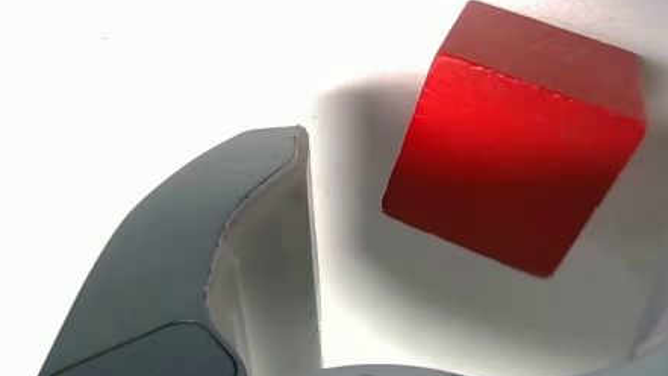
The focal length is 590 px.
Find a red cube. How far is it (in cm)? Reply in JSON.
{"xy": [512, 141], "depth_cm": 11.4}
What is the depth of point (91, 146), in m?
0.218
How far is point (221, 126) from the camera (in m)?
0.190
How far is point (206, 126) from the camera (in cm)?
19.3
